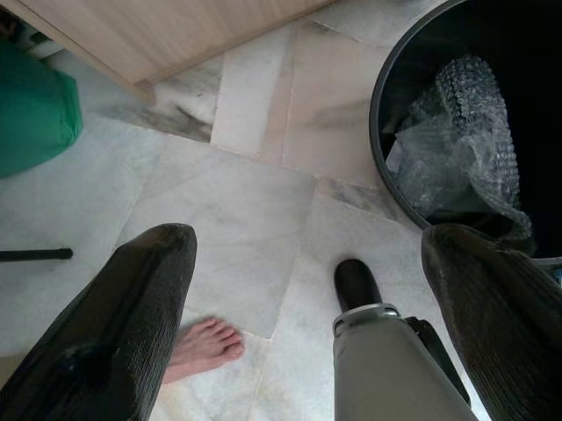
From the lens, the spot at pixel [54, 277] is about thirty inches away.
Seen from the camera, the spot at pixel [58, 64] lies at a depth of thirty-two inches.
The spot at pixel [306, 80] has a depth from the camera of twenty-eight inches.
